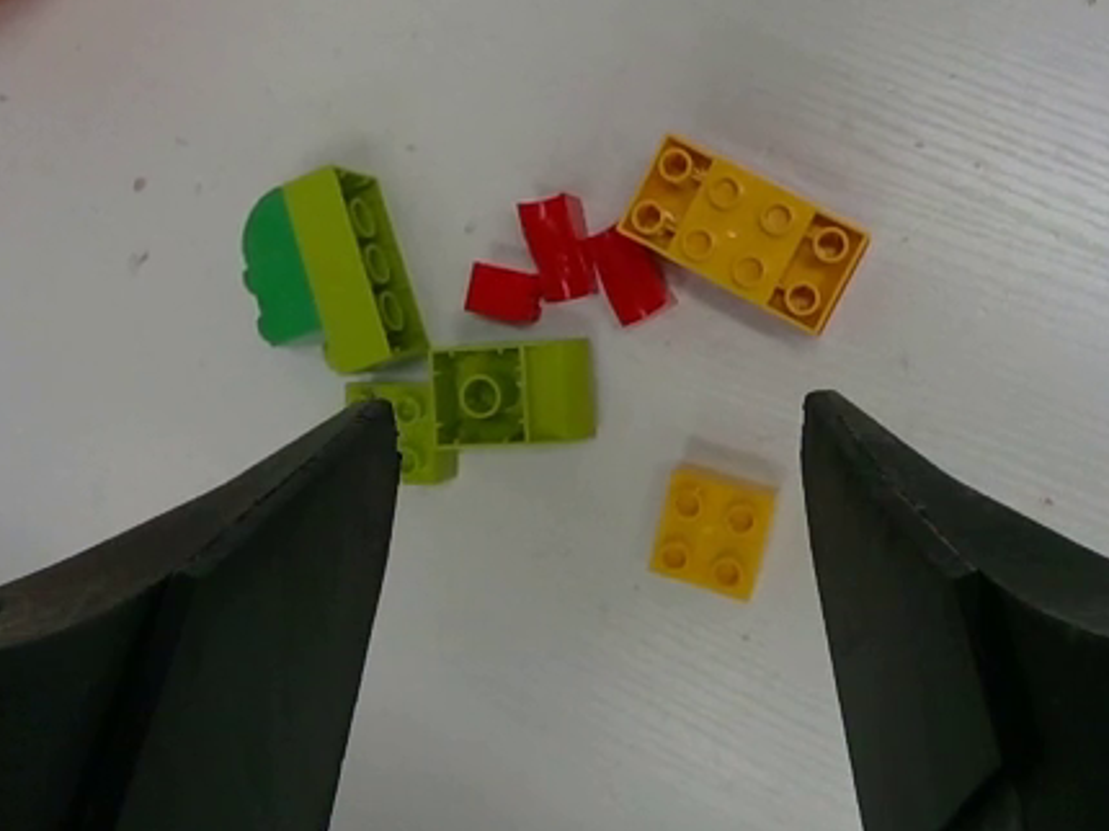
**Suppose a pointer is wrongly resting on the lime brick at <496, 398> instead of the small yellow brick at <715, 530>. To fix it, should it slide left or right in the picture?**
Right.

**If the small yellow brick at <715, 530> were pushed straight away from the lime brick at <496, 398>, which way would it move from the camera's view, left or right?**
Right.

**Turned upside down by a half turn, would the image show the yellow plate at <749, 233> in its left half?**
Yes.

